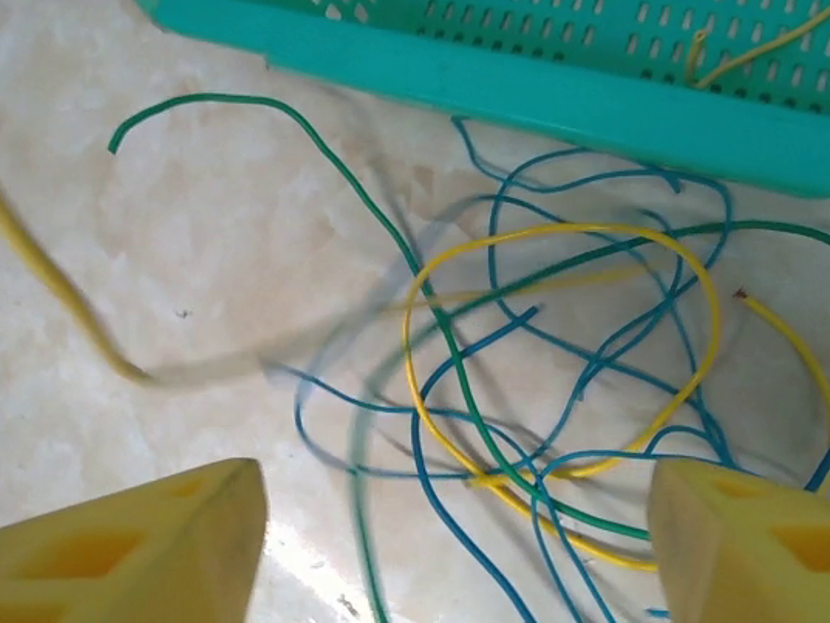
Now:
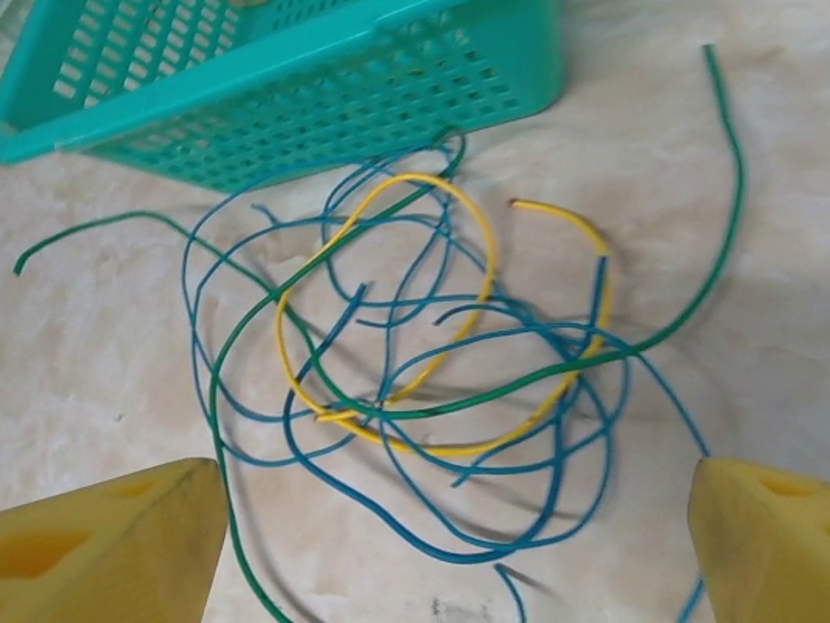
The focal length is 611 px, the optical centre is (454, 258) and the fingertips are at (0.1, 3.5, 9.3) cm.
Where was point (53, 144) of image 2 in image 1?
[254, 49]
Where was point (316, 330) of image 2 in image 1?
[459, 332]
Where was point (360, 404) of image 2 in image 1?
[518, 473]
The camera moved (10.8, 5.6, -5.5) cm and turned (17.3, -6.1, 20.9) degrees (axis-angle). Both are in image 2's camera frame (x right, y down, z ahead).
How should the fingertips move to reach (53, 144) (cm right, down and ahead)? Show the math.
Same point in image 1: (254, 49)
Lens distortion: small
Without the rotation = (254, 49) rotated by (-17.3, 6.1, -20.9) degrees = (304, 307)
Shift in x = 304 − 53 = 251 px
Pixels from centre = 304 − 454 = -150 px
Depth = (focal length × move right − pixels from centre × move ahead) / shift = (611 × 10.8 − (-150) × (-5.5)) / 251 = (6598.8 − 825) / 251 = 5773.8 / 251 = 23.0 cm
Right of the camera ≈ -15.3 cm
Down from the camera ≈ -4.4 cm
From the fingertips = (right, down, depth) − fingertips = (-15.3, -4.4, 23.0) − (0.1, 3.5, 9.3) = (-15.4, -7.9, 13.7) cm
Is that point where the fingertips would close? no
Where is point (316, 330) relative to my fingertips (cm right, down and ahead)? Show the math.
Same point in image 1: (459, 332)
Lens distortion: small
Without the rotation = (459, 332) rotated by (-17.3, 6.1, -20.9) degrees = (591, 510)
Shift in x = 591 − 316 = 275 px
Pixels from centre = 591 − 454 = 137 px
Depth = (focal length × move right − pixels from centre × move ahead) / shift = (611 × 10.8 − 137 × (-5.5)) / 275 = (6598.8 − (-753.5)) / 275 = 7352.3 / 275 = 26.7 cm
Right of the camera = (x − centre x) × depth / focal length = (316 − 454) × 26.7 / 611 = -6.0 cm
Down from the camera = (y − centre y) × depth / focal length = (330 − 258) × 26.7 / 611 = 3.1 cm
From the fingertips = (right, down, depth) − fingertips = (-6.0, 3.1, 26.7) − (0.1, 3.5, 9.3) = (-6.1, -0.4, 17.4) cm
Is that point where the fingertips would close? no
